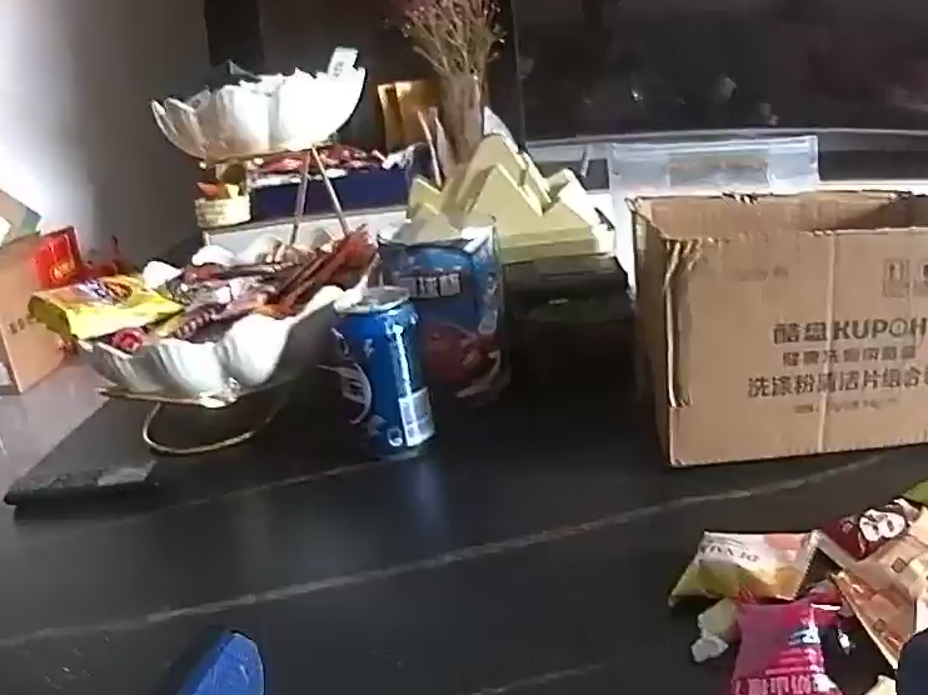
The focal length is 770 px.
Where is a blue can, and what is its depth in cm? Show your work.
Position in the image: (383, 389)
Endpoints: (338, 380), (421, 366)
Size in the image = sqrt((421 - 338)^2 + (380 - 366)^2) = 84 px
Real size: about 5.8 cm
Distance from the camera = focal length * real size / size in the image = 770 * 5.8 / 84 = 53.2 cm
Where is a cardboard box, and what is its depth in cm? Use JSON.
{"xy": [792, 321], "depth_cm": 44.3}
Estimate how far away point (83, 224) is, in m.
2.407
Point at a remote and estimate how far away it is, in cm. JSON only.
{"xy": [119, 479], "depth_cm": 50.1}
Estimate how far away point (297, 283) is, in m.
0.561
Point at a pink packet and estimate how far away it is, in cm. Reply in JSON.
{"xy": [778, 688], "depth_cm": 30.0}
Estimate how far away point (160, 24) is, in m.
2.810
